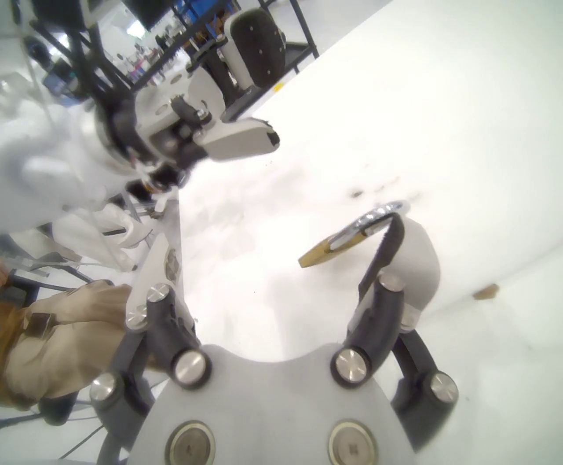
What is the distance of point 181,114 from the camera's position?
0.486 feet

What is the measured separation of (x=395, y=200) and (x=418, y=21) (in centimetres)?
30.4

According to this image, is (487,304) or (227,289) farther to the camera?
(227,289)

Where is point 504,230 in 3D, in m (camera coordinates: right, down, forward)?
(0.140, 0.003, 0.120)

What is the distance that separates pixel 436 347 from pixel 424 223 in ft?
0.26

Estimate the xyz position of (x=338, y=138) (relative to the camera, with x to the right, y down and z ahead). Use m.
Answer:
(0.071, -0.098, 0.239)

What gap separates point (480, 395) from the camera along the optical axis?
0.309 ft

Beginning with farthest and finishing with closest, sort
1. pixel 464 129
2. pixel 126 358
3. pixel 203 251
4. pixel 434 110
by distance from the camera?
pixel 203 251
pixel 434 110
pixel 464 129
pixel 126 358

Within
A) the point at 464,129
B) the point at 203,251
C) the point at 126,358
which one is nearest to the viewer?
the point at 126,358

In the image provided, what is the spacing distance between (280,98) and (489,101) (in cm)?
30.0

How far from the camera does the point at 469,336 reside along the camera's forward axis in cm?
10.8

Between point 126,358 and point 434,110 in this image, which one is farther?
point 434,110

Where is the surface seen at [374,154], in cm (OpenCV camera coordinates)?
(9.4, -6.8, 20.1)

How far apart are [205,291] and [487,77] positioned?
0.35 metres

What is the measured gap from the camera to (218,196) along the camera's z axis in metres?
0.32

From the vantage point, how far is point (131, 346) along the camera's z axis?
0.218ft

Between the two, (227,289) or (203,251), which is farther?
(203,251)

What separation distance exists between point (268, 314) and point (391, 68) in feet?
1.04

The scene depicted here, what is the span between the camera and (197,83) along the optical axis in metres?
0.17

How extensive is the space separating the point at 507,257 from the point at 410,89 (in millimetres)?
195

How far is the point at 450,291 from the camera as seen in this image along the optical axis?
122mm

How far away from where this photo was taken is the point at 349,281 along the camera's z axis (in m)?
0.16

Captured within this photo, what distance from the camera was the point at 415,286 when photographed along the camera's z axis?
0.07 metres
